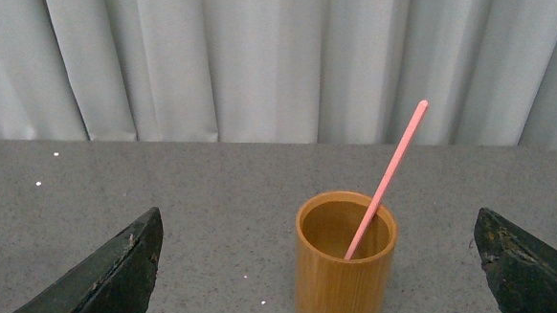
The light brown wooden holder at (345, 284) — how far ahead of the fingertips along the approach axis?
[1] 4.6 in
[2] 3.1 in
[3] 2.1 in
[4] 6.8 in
[1]
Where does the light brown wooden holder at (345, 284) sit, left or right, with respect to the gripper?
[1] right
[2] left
[1]
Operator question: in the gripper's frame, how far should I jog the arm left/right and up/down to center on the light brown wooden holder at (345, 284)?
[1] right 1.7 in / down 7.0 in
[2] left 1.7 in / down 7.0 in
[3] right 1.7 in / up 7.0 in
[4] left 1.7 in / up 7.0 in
[1]
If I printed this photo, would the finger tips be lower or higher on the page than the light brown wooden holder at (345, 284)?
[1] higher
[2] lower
[1]
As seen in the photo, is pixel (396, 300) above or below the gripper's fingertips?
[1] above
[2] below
[2]
